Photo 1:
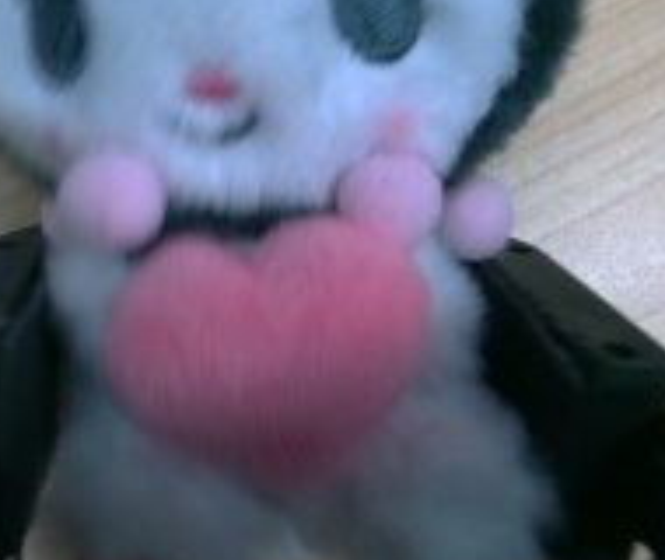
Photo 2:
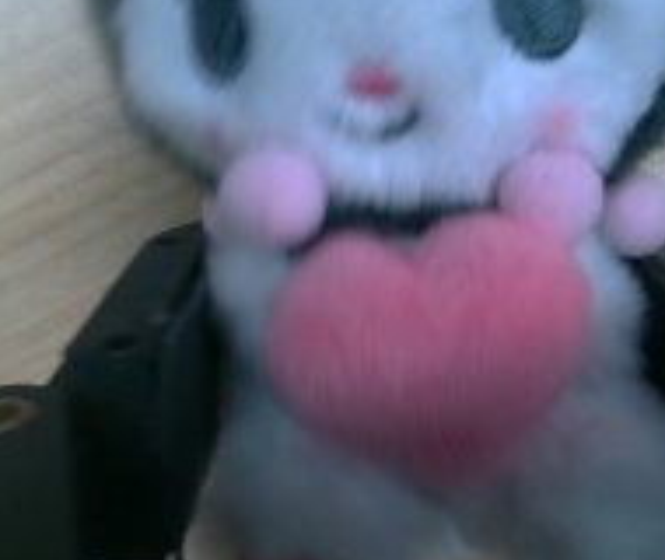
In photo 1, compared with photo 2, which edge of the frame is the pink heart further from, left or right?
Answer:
Right
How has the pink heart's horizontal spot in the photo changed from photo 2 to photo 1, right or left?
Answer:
Left
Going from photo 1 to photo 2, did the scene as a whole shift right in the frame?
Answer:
Yes
